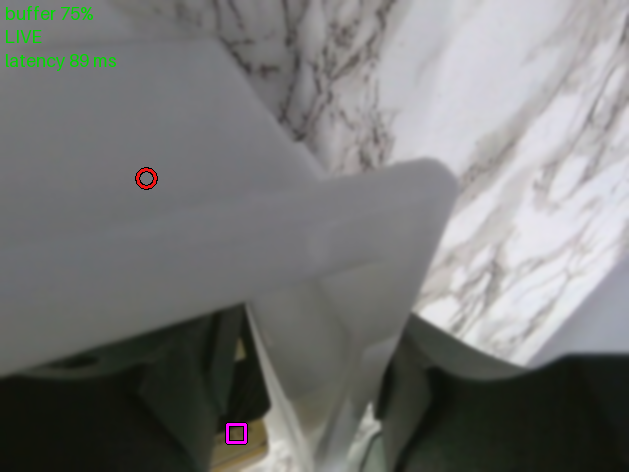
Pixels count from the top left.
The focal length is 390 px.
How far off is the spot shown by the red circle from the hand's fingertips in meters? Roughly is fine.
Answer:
About 0.10 m.
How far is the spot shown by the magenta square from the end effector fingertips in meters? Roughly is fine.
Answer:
Estimated at 0.05 m.
